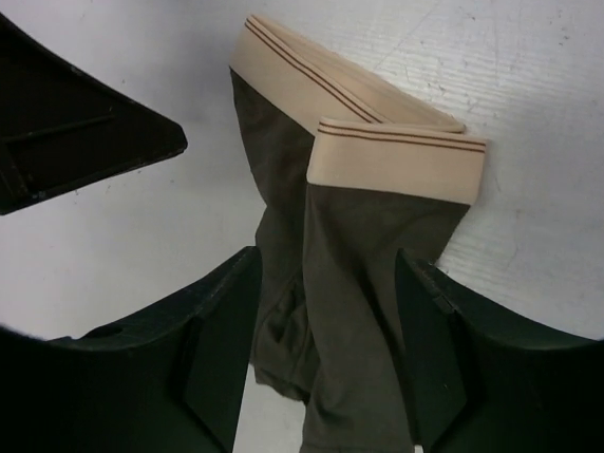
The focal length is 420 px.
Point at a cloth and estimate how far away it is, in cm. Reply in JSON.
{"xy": [366, 173], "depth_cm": 22.0}
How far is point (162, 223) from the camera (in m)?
0.328
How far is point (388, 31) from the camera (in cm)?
23.3
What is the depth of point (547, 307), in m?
0.228
